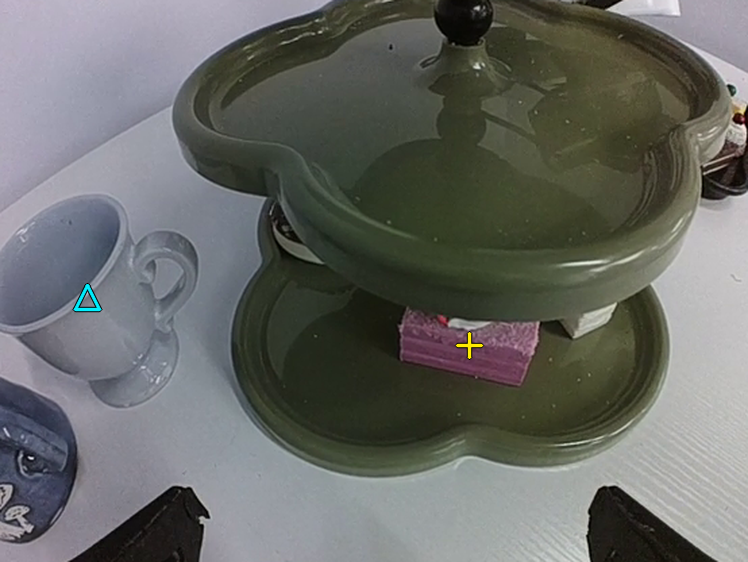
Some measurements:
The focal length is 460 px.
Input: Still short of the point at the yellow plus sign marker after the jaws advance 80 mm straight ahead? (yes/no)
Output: Yes.
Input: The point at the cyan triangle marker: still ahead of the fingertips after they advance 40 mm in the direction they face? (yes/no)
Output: Yes.
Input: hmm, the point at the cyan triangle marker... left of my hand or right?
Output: left
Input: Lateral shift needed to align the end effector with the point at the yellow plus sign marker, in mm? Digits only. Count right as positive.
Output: 34
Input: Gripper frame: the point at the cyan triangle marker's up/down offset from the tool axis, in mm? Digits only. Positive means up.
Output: 13
